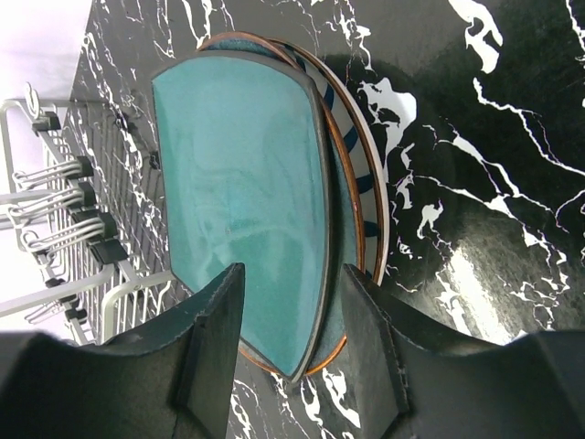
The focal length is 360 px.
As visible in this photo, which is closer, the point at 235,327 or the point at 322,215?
the point at 235,327

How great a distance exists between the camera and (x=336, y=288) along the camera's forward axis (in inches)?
6.85

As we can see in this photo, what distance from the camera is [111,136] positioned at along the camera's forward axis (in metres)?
0.484

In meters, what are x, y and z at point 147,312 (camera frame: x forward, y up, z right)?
(0.522, -0.130, -0.218)

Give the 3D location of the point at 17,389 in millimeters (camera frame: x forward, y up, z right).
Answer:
(33, -16, -26)

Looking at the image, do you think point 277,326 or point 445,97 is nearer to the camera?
point 445,97

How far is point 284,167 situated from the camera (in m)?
0.174

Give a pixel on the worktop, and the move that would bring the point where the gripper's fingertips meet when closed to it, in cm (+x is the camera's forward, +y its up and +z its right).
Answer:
(494, 138), offset (1.4, 5.8, 9.3)

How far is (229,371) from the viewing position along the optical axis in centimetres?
11.5

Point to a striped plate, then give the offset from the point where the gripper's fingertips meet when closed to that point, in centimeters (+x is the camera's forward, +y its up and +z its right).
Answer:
(364, 182), offset (1.2, 3.8, 3.2)

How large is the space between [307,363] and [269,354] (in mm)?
36

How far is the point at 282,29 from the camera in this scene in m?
0.237

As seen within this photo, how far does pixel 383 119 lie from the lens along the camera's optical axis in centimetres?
20.0

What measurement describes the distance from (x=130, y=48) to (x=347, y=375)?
402 millimetres

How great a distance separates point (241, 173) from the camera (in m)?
0.203

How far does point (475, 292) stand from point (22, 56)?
0.602 metres

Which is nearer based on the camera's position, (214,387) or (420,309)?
(214,387)

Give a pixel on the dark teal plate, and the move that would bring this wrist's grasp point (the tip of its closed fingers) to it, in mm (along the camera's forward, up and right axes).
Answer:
(237,175), offset (58, 47, -32)

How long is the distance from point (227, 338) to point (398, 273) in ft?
0.431

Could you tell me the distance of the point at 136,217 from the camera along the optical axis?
478 mm
